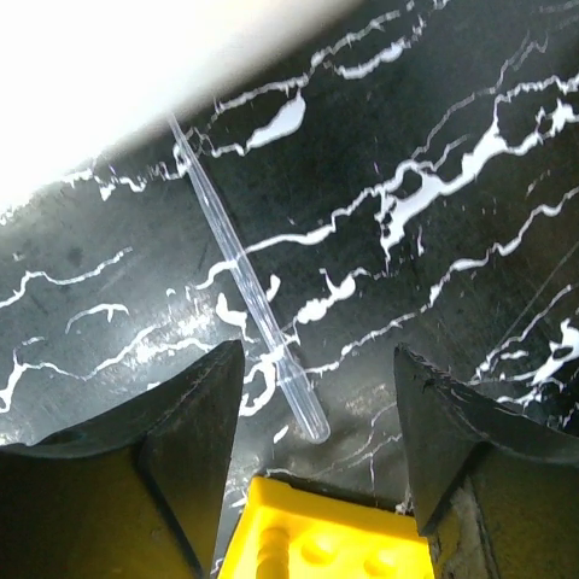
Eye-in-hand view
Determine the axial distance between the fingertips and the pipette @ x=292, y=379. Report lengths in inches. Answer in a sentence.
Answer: Counting only the direction the gripper points, the pipette is ahead of the jaw tips by 0.9 in.
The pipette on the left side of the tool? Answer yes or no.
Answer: Yes.
